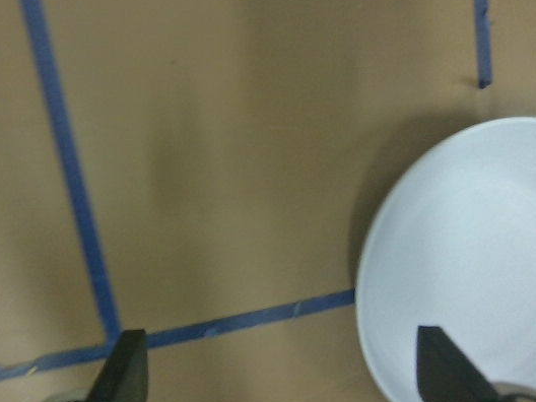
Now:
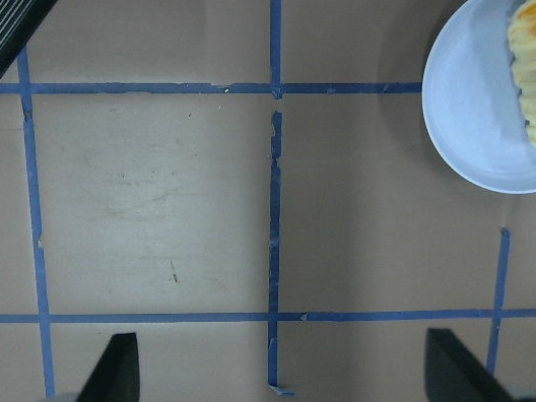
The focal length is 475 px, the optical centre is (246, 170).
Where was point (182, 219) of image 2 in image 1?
out of view
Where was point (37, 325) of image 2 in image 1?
out of view
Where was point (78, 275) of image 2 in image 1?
out of view
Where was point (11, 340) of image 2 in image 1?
out of view
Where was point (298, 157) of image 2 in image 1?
out of view
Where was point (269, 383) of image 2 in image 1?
out of view
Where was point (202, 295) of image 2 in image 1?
out of view
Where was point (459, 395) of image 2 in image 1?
on the gripper
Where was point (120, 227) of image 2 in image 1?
out of view
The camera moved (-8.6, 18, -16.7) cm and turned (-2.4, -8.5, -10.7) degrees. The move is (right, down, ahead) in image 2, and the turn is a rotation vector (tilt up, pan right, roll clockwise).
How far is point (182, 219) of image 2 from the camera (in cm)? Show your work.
Same point in image 1: out of view, so can't triangulate
Depth by eye ≈ 49.6 cm
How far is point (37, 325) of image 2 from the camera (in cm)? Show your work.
Same point in image 1: out of view, so can't triangulate
Depth by eye ≈ 52.1 cm
